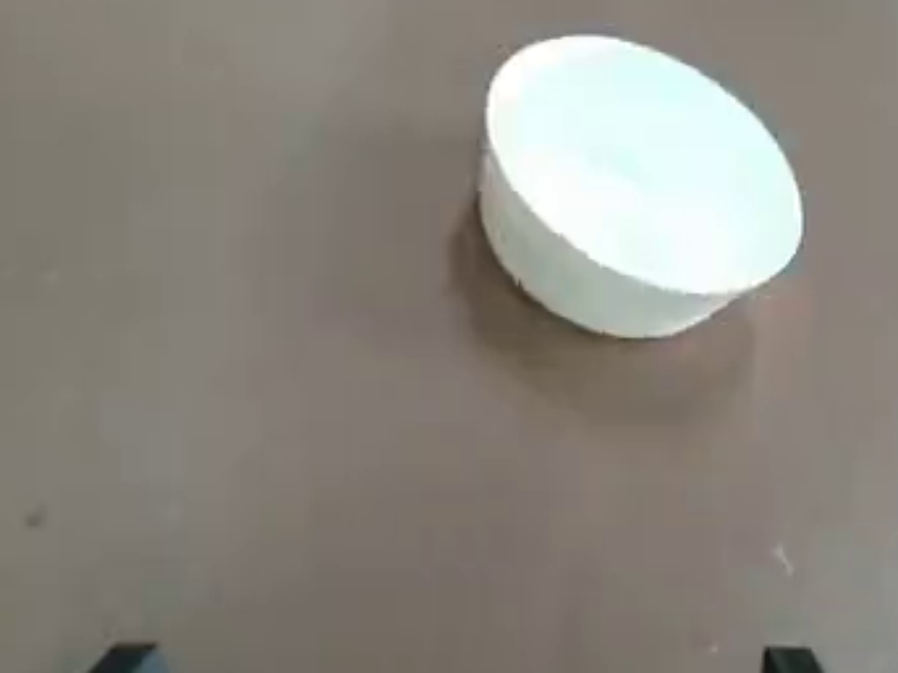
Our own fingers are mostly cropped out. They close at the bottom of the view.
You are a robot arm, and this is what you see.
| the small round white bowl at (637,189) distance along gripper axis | 254 millimetres |
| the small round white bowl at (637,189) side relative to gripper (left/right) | Right |
